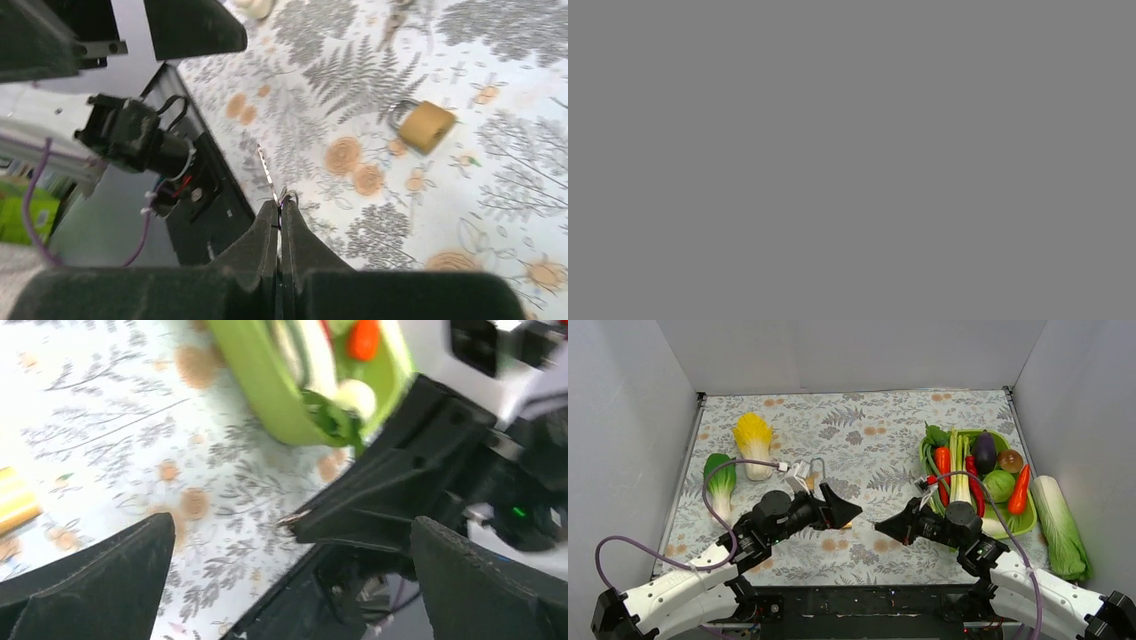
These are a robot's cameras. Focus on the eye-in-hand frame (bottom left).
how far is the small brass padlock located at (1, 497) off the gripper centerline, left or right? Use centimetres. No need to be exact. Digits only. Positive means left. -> 19
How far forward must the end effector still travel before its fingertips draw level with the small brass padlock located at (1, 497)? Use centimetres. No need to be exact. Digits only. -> 7
